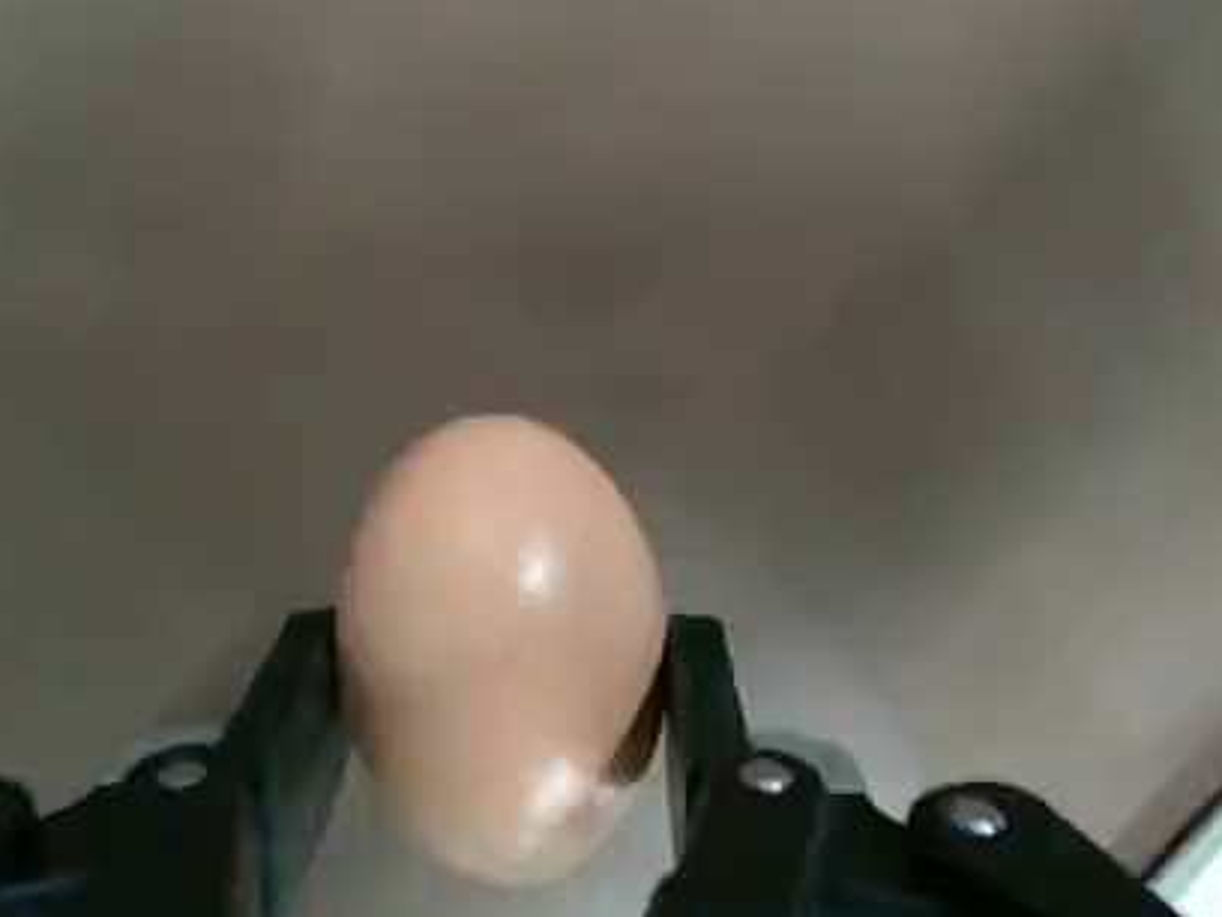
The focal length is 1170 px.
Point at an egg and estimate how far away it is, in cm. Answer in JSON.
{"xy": [501, 600], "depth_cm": 14.3}
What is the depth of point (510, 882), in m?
0.147
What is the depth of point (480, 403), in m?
0.230
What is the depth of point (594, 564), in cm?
14.8
